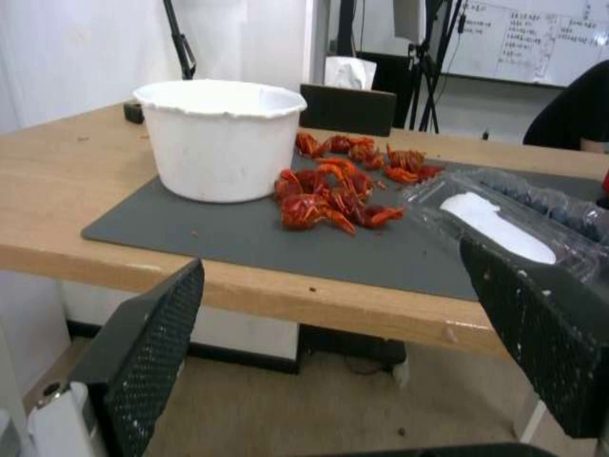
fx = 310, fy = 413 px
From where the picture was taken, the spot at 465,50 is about 2.357 m away.
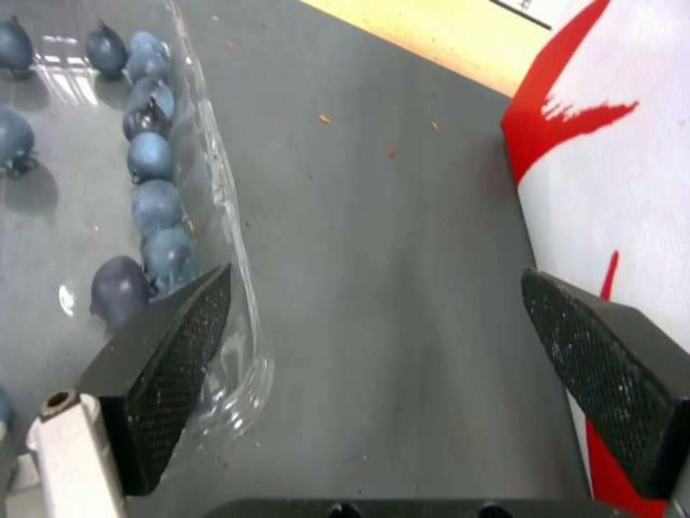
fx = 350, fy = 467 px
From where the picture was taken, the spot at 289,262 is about 0.173 m away.
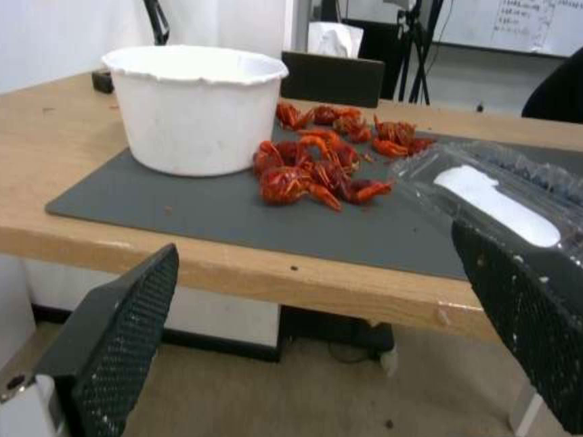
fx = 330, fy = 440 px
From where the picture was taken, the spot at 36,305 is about 1.262 m away.
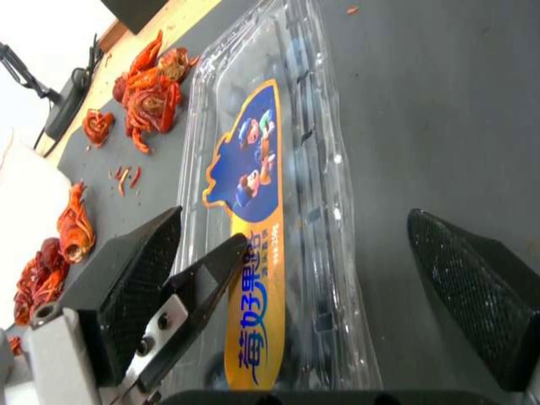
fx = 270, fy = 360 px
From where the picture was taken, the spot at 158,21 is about 0.468 m away.
